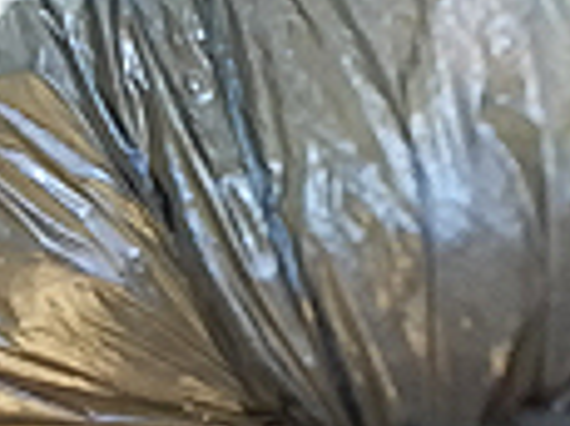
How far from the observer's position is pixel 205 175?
128 millimetres

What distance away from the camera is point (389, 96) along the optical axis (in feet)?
0.41

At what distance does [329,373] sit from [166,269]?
0.181 feet

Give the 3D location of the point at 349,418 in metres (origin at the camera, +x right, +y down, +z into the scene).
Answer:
(0.017, 0.055, 0.120)

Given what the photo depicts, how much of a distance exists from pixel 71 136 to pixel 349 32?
88 millimetres

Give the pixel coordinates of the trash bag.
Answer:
(349, 195)

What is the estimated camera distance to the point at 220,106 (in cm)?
13.0

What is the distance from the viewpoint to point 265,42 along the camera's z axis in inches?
5.04

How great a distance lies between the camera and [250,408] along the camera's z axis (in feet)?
0.43

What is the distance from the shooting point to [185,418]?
0.13 metres

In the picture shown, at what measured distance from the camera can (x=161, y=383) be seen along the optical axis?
0.420 ft

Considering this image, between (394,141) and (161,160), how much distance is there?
2.62 inches

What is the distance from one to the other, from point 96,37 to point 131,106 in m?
0.03

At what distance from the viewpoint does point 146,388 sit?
5.01 inches

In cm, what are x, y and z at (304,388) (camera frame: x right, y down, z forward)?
(0.5, 4.7, 12.0)
